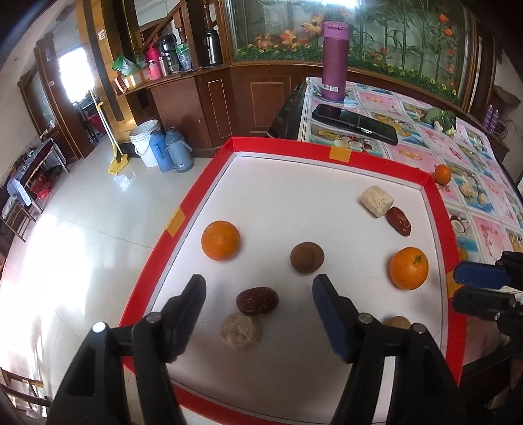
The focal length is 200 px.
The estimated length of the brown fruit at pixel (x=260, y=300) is 2.9 cm.
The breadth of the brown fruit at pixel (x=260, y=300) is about 1.8 cm.
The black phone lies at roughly 32.1 cm from the camera.
